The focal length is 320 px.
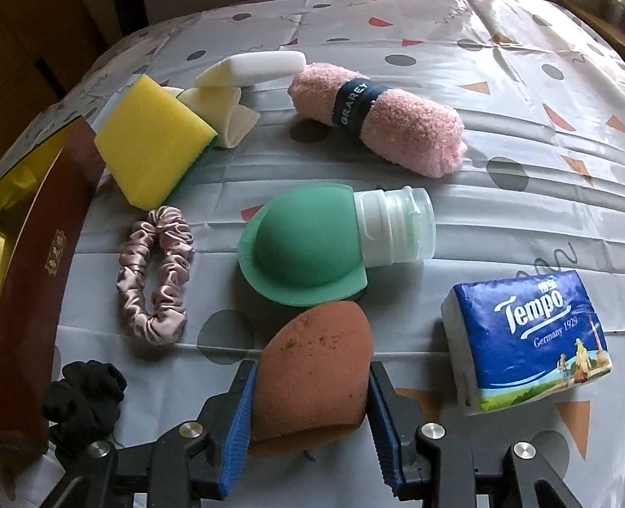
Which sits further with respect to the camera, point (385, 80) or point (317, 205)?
point (385, 80)

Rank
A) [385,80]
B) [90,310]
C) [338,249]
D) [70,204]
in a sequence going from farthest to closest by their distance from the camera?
[385,80]
[70,204]
[90,310]
[338,249]

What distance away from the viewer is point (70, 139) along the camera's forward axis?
19.3 cm

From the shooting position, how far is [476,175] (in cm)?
17.6

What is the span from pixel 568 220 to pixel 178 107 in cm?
25.6

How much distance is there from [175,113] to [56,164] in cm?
11.0

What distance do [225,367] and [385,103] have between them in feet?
0.547

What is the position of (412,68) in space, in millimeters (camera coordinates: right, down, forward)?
(93, -177, 251)

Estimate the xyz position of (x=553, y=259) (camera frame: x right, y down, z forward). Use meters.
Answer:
(0.136, -0.001, 0.141)

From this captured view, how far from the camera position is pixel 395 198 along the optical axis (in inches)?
5.32

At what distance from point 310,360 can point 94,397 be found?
10.7 centimetres

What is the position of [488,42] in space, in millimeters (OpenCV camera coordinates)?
(200, -251, 262)

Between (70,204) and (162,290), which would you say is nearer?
(162,290)

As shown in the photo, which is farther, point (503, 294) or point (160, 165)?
point (160, 165)

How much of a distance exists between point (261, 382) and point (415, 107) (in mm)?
161

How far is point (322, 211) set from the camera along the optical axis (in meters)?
0.136

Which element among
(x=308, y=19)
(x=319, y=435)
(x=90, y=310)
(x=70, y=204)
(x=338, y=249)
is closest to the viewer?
(x=319, y=435)

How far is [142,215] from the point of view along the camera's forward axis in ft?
0.649

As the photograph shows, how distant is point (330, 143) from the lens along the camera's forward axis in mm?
205

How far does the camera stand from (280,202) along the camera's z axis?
14.8 cm

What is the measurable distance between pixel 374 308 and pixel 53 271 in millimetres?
211

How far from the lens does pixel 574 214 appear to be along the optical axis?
0.152 metres

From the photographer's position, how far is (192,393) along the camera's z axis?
0.132m
